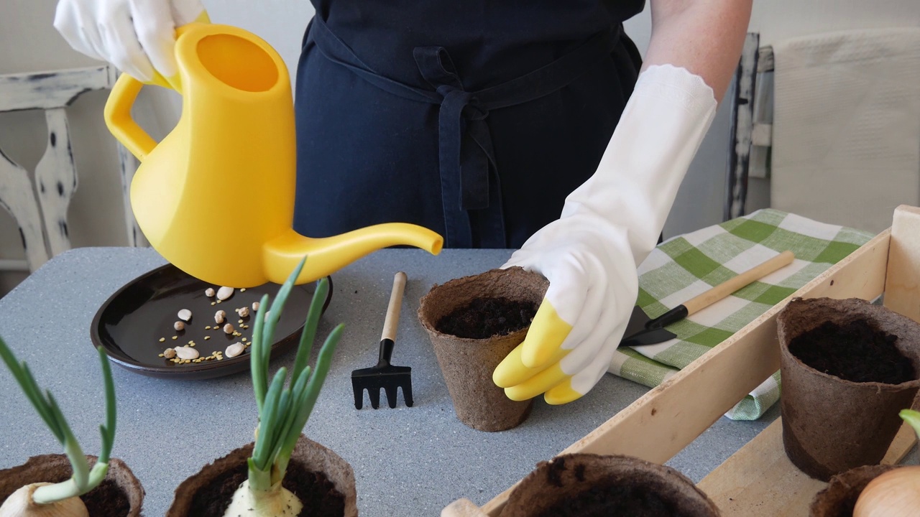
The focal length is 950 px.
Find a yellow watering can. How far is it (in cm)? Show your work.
Location: (232, 169)
Edge pixels: (177, 33), (306, 281)
Apparent size = sqrt((306 - 177)^2 + (281 - 33)^2) = 280 px
Real size: about 19.6 cm
Depth = focal length * real size / apparent size = 950 * 19.6 / 280 = 66.5 cm
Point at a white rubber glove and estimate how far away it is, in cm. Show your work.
Location: (606, 239)
Edge pixels: (532, 396), (686, 71)
Apparent size = sqrt((686 - 532)^2 + (396 - 71)^2) = 360 px
Real size: about 29.1 cm
Depth = focal length * real size / apparent size = 950 * 29.1 / 360 = 76.8 cm
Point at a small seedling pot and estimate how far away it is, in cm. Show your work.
Location: (606, 488)
Edge pixels: (514, 488), (715, 505)
Apparent size = sqrt((715 - 514)^2 + (505 - 488)^2) = 202 px
Real size: about 10.8 cm
Depth = focal length * real size / apparent size = 950 * 10.8 / 202 = 50.8 cm
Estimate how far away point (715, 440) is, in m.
0.694
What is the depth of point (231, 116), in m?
0.634
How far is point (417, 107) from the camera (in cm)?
96.0
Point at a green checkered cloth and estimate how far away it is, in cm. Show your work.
Location: (741, 306)
Edge pixels: (612, 373), (824, 223)
Apparent size = sqrt((824 - 612)^2 + (373 - 223)^2) = 260 px
Real size: about 24.8 cm
Depth = focal length * real size / apparent size = 950 * 24.8 / 260 = 90.6 cm
